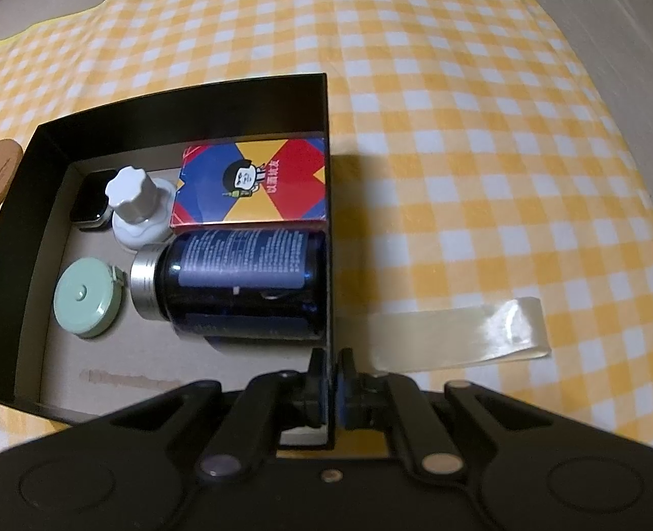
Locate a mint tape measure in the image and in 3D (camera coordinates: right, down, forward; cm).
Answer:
(86, 299), at (-14.6, 2.0, 19.5)

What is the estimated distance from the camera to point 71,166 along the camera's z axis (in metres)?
0.224

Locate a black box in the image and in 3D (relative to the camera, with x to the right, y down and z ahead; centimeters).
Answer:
[173,113], at (-9.1, -9.1, 19.9)

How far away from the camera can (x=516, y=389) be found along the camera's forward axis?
0.589 ft

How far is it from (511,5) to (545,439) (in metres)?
0.459

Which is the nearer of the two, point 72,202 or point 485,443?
point 485,443

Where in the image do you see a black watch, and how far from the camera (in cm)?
(90, 208), 22.3 cm

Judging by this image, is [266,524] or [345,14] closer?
[266,524]

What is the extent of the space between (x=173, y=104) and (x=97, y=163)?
3.39 inches

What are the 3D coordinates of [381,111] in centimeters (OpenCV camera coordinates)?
(3.9, -11.0, 25.3)

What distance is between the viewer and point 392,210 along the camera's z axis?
22.3cm

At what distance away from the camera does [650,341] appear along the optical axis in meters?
0.180

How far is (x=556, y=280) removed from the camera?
201 millimetres

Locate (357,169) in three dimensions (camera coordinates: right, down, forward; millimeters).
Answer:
(20, -61, 235)

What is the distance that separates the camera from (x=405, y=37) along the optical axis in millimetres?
283

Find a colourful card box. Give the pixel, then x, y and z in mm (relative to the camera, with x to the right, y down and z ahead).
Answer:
[255,181], at (-41, -48, 210)

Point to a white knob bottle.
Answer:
(136, 205)

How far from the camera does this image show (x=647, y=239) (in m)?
0.206

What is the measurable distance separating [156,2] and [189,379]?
0.439 metres

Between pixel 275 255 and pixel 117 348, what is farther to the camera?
pixel 117 348

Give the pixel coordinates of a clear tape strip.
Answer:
(458, 329)

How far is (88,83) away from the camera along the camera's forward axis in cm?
29.0

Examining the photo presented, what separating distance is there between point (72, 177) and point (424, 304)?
0.840 feet
